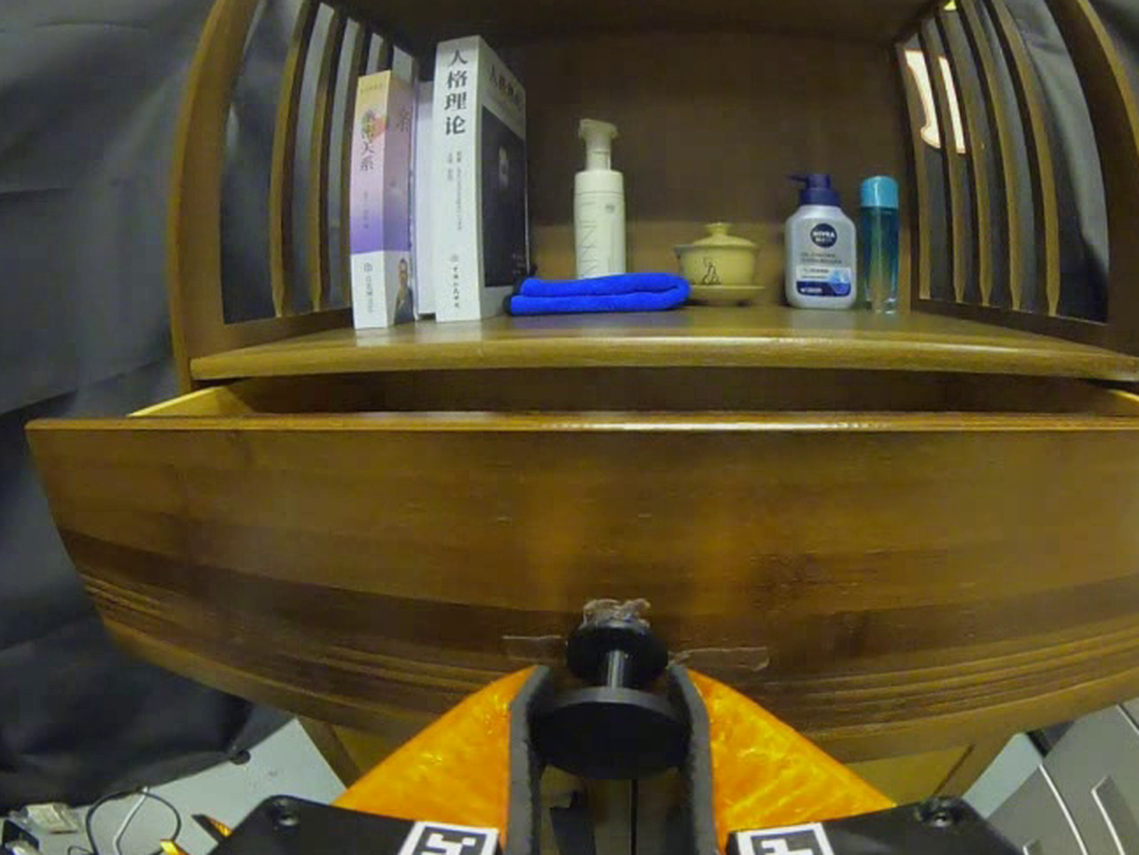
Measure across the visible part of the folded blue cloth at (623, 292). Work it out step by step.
True size ~ 13.5 cm
Opposite edges: (510, 298), (690, 290)
Size in pixels = sqrt((690 - 510)**2 + (298 - 290)**2) = 180 px
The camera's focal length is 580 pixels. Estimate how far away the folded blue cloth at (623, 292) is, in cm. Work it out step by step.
Depth = focal length * true size / size in pixels = 580 * 13.5 / 180 = 43.5 cm
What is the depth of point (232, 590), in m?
0.180
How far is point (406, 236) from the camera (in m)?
0.395
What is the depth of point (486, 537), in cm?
15.8
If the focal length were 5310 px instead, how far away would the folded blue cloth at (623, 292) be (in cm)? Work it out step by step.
Depth = focal length * true size / size in pixels = 5310 * 13.5 / 180 = 398.2 cm
